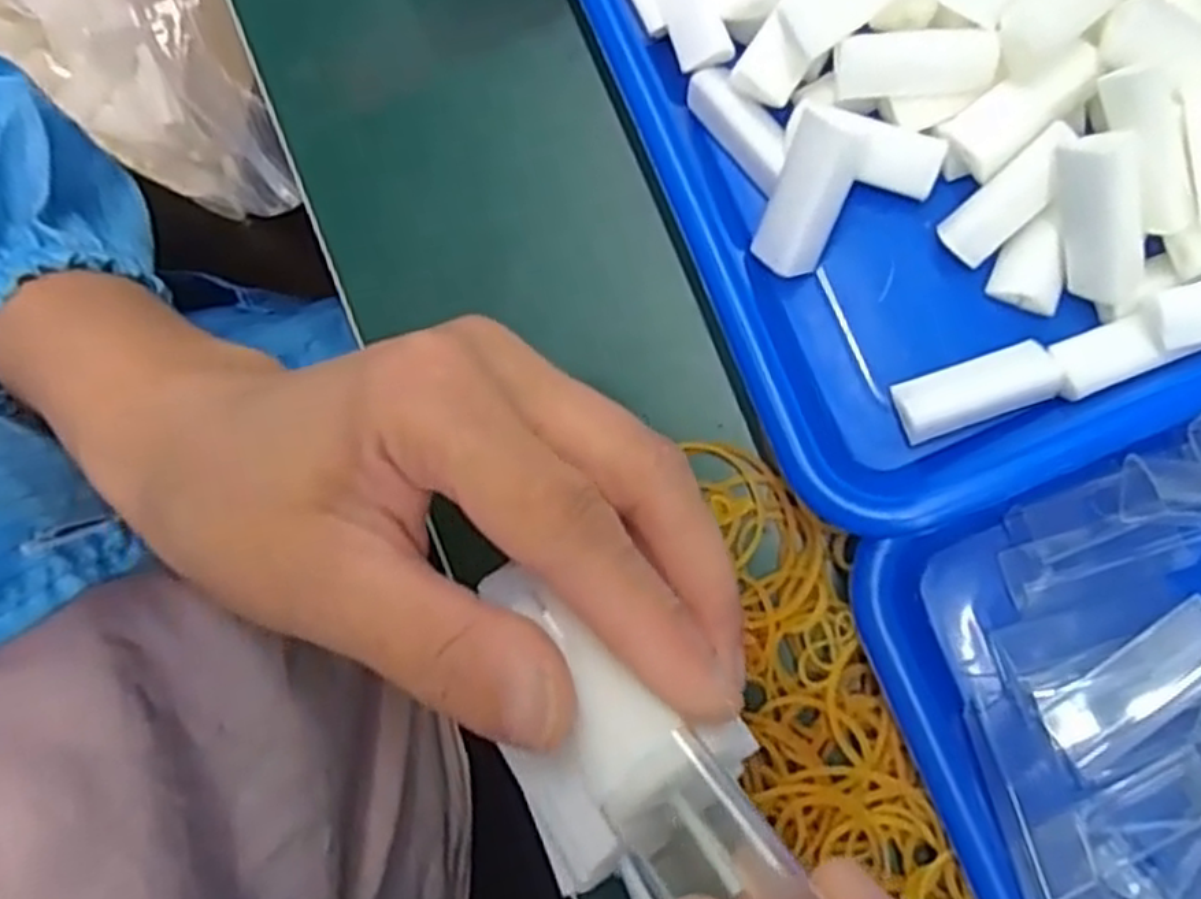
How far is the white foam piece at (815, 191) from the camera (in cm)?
27.5
